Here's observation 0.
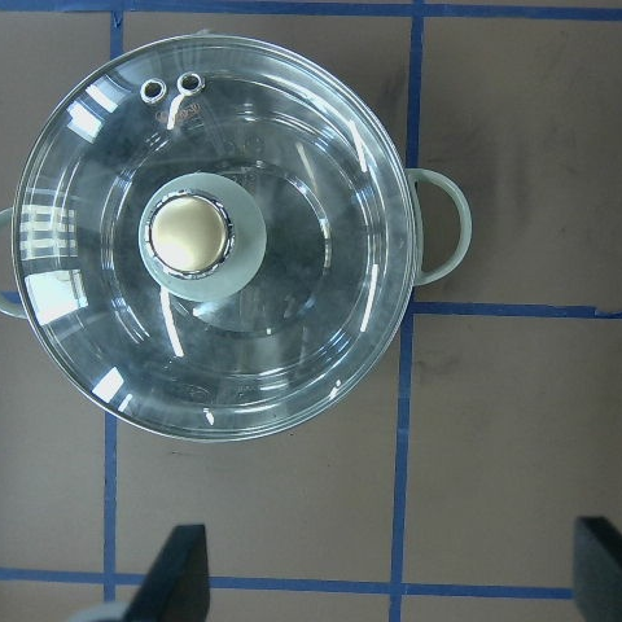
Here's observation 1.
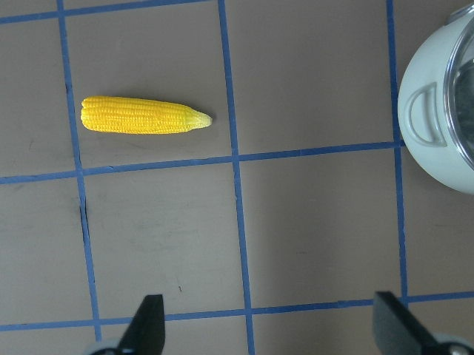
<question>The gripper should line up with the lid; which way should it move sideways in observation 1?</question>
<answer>Right</answer>
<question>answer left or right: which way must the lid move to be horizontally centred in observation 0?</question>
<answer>Right</answer>
